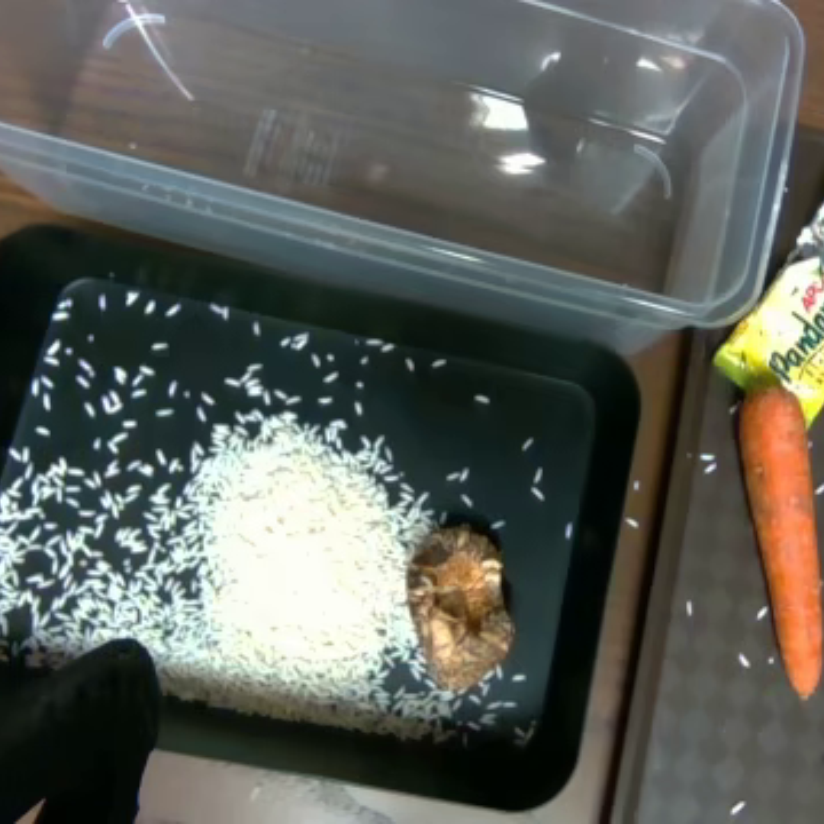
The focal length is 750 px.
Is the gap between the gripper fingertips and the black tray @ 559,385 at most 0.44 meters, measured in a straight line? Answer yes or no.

yes

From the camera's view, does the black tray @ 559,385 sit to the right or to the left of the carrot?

left

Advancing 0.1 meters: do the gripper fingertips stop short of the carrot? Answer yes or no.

yes

